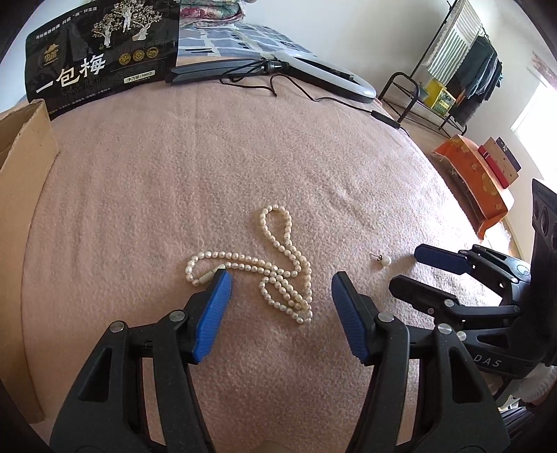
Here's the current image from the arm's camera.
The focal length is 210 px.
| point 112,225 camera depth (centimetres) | 11 |
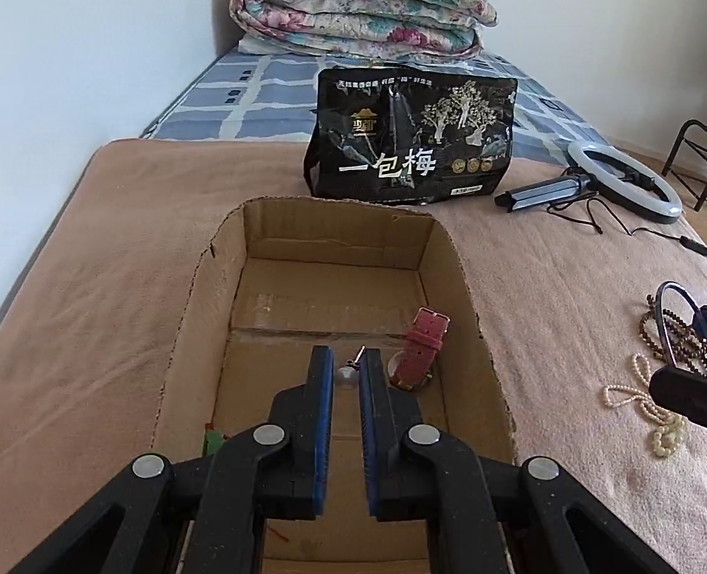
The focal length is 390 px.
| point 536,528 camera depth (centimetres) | 5 |
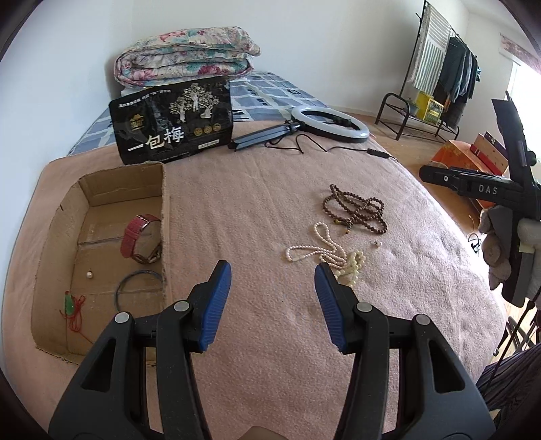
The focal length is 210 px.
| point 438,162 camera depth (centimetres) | 125 |
